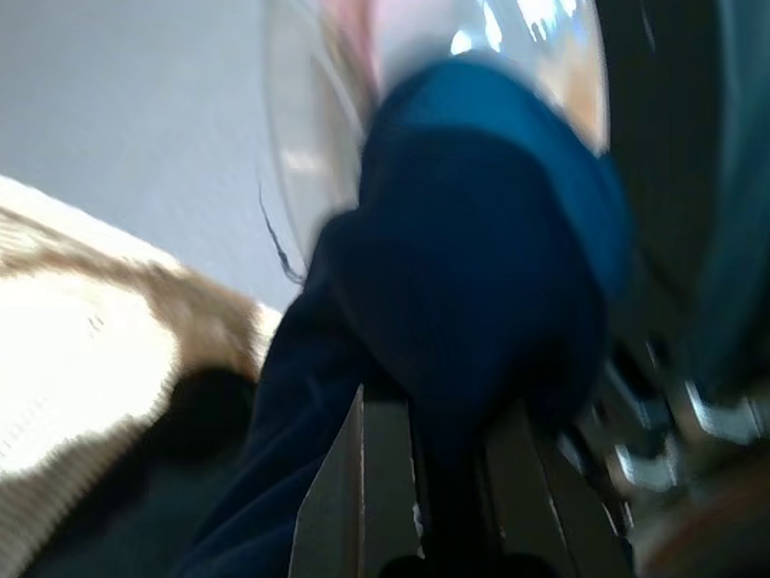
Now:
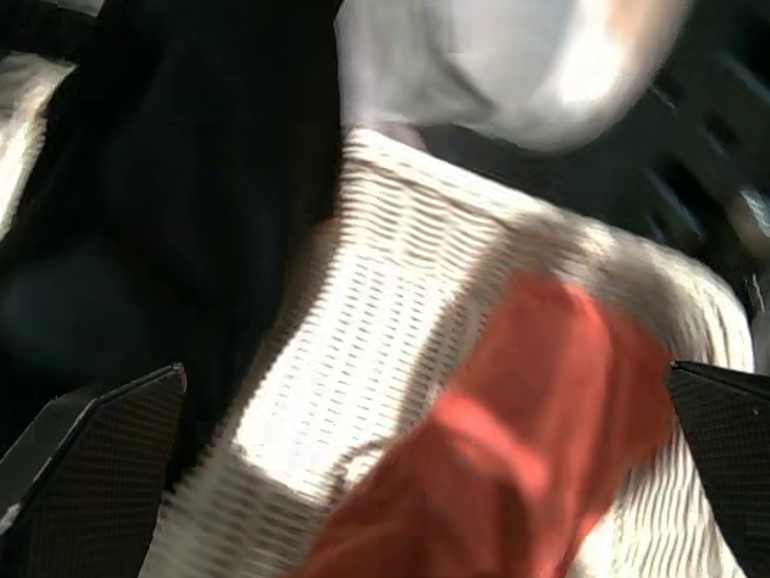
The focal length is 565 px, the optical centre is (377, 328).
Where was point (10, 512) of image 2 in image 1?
on the gripper
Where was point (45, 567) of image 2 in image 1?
on the gripper
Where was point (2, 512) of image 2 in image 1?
on the gripper
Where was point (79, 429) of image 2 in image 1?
on the gripper
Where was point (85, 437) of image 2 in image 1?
on the gripper
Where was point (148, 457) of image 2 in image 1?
on the gripper
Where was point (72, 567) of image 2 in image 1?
on the gripper
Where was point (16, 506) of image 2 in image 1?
on the gripper
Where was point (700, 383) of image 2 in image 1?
on the gripper
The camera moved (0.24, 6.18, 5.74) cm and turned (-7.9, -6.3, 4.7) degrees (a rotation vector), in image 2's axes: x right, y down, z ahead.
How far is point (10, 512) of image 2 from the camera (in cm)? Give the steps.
Match in image 1: it moves with the camera, so can't triangulate
Depth ≈ 6.1 cm
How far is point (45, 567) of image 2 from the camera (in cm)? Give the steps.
Match in image 1: it moves with the camera, so can't triangulate
Depth ≈ 6.5 cm
